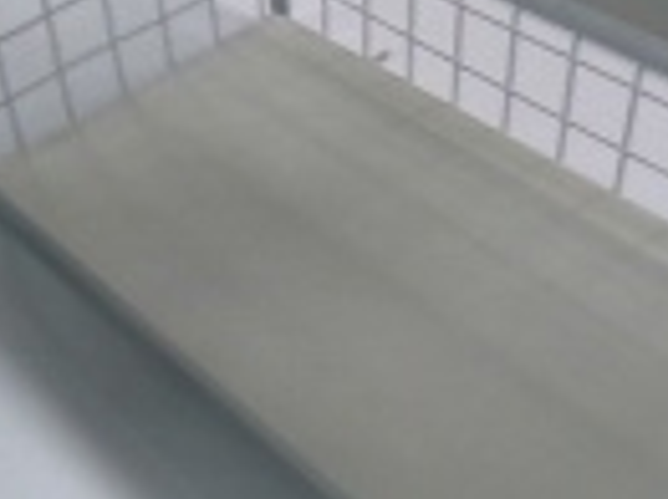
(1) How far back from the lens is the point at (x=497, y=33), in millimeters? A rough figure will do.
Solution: 481 millimetres
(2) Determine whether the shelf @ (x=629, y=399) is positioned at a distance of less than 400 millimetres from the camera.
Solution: yes
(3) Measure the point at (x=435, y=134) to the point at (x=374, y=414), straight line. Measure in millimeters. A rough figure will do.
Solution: 131 millimetres
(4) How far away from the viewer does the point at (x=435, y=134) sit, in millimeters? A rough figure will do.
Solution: 417 millimetres
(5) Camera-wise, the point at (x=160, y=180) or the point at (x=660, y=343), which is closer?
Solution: the point at (x=660, y=343)
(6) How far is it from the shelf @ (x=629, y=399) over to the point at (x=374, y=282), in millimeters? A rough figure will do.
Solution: 88 millimetres
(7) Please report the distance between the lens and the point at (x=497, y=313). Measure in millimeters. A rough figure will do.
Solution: 352 millimetres
